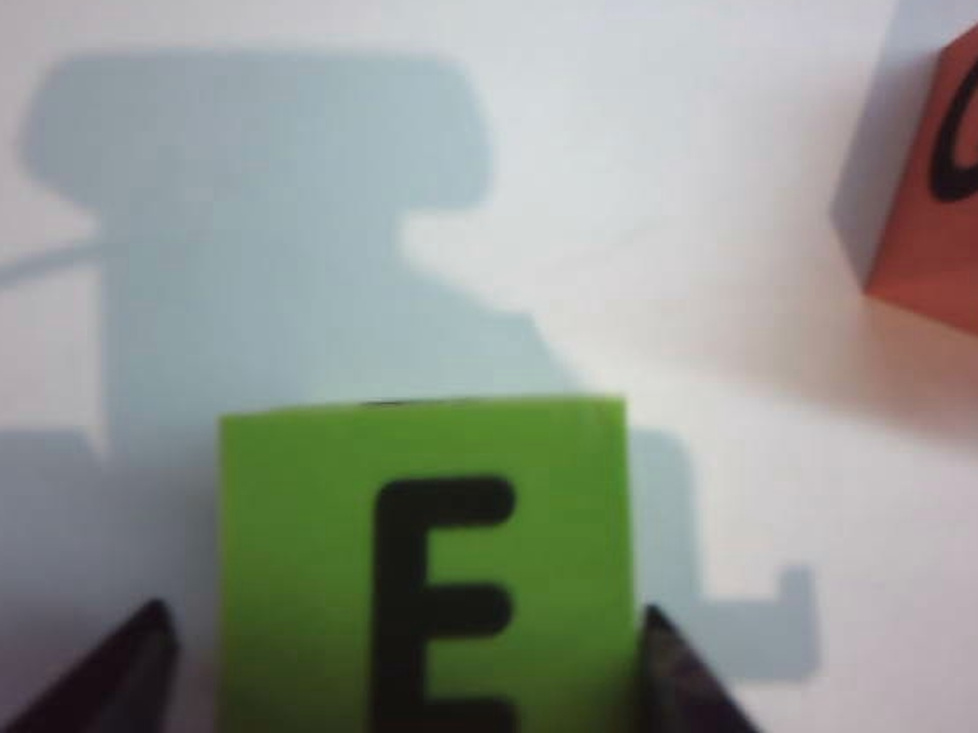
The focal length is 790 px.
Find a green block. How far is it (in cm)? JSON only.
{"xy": [312, 606], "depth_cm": 9.3}
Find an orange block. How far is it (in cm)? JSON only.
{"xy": [949, 265], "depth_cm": 12.4}
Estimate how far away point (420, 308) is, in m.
0.147
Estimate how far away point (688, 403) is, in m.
0.146
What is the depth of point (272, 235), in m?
0.147
